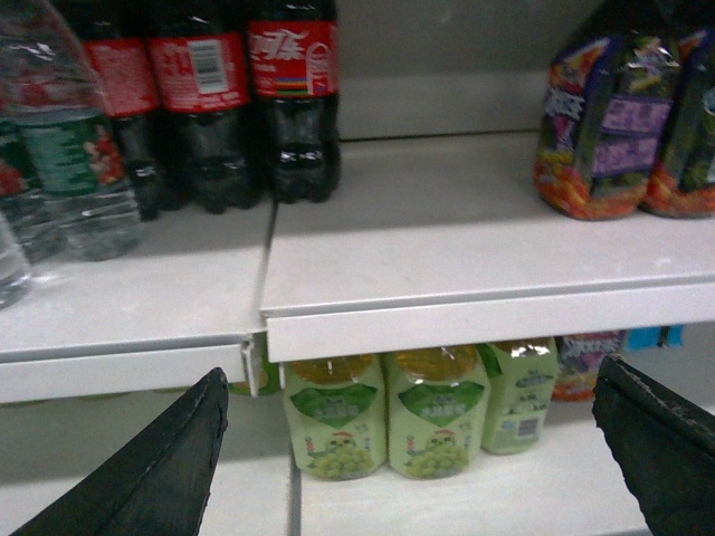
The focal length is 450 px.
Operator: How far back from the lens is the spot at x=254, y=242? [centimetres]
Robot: Its depth is about 39.8 cm.
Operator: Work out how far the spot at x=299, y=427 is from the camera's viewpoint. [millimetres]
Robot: Approximately 421 mm.
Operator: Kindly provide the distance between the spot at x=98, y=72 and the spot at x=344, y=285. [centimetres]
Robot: I'd say 26.7 cm.
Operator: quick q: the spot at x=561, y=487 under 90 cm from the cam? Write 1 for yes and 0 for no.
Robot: 1
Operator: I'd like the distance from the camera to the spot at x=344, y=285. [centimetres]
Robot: Roughly 31.6 cm from the viewpoint.
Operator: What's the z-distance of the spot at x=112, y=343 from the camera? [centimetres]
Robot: The camera is 28.9 cm from the spot at x=112, y=343.
